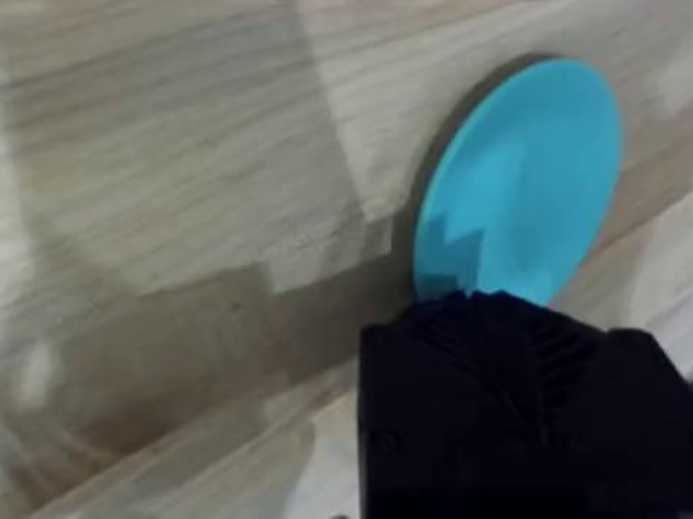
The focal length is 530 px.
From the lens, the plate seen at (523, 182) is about 20.7 cm away.
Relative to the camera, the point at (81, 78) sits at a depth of 11.2 cm.
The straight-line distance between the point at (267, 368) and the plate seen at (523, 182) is 12.1 cm.
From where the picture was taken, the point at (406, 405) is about 13.4 cm away.
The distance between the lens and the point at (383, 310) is 19.7 cm.
